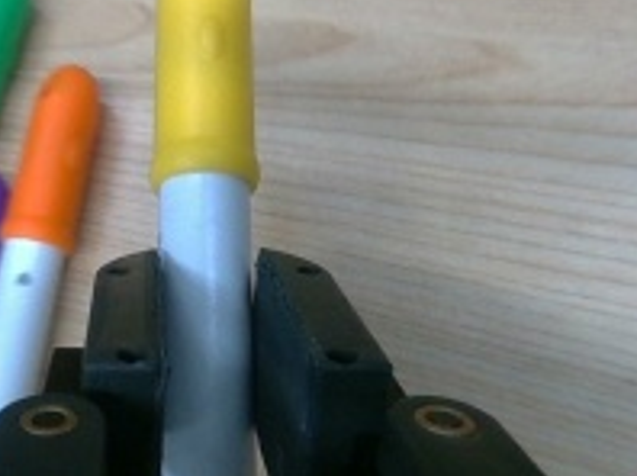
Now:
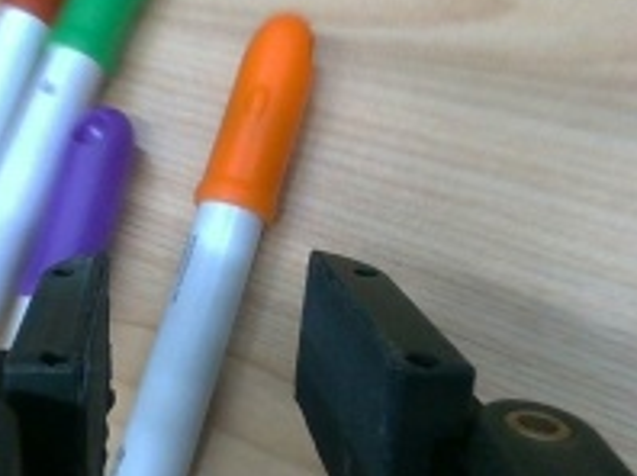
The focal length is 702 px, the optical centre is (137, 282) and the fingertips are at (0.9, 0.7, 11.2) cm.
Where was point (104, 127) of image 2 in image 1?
out of view
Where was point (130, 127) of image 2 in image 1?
[4, 184]
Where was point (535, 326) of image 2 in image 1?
[397, 331]
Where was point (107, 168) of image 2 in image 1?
out of view
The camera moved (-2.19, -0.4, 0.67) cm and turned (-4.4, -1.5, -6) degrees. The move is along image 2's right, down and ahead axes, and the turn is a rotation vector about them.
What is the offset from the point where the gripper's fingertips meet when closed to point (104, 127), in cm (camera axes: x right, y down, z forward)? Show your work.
Same point in image 1: out of view, so can't triangulate
Depth by eye ≈ 15.8 cm
Right of the camera = (x − centre x) × depth / focal length = (104 − 137) × 15.8 / 702 = -0.7 cm
Down from the camera = (y − centre y) × depth / focal length = (127 − 282) × 15.8 / 702 = -3.5 cm
Offset = (right, down, depth) − fingertips = (-0.7, -3.5, 15.8) − (0.9, 0.7, 11.2) = (-1.6, -4.2, 4.6) cm
Between the fingers? no
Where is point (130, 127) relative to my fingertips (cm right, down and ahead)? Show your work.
Same point in image 1: (4, 184)
Lens distortion: small
With the camera's turn undone = (4, 184) rotated by (4.4, 1.5, 6) degrees = (35, 116)
Disparity in x = 35 − 130 = -95 px
Pixels from centre = 35 − 137 = -102 px
Depth = (focal length × move right − pixels from centre × move ahead) / disparity = (702 × (-2.19) − (-102) × 0.67) / (-95) = (-1537.38 − (-68.34)) / (-95) = -1469.04 / (-95) = 15.5 cm
Right of the camera = (x − centre x) × depth / focal length = (130 − 137) × 15.5 / 702 = -0.2 cm
Down from the camera = (y − centre y) × depth / focal length = (127 − 282) × 15.5 / 702 = -3.4 cm
Offset = (right, down, depth) − fingertips = (-0.2, -3.4, 15.5) − (0.9, 0.7, 11.2) = (-1.1, -4.1, 4.3) cm
Between the fingers? no
